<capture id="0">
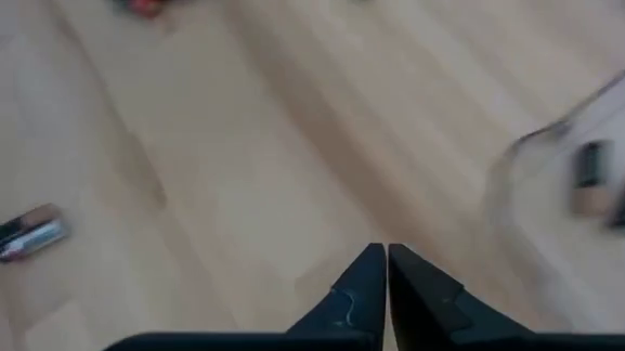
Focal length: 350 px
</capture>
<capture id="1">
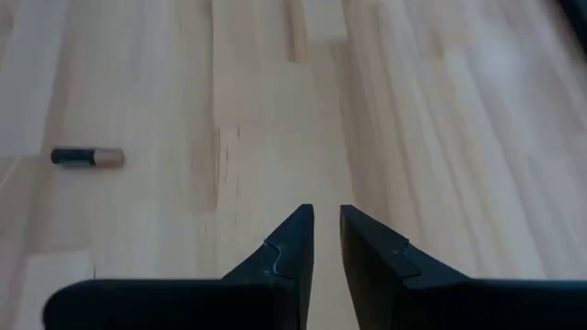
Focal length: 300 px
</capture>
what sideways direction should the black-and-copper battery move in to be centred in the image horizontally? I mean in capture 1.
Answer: right
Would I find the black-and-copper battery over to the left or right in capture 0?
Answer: left
